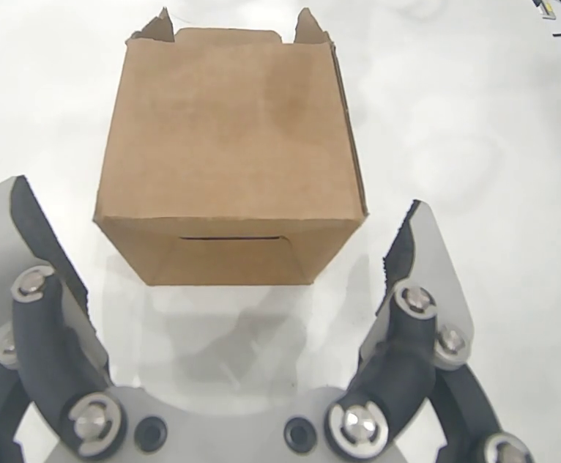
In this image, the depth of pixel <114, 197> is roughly 9.7 centimeters.
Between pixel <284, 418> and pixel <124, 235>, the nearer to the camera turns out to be pixel <284, 418>.
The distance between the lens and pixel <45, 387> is 6.3 centimeters.
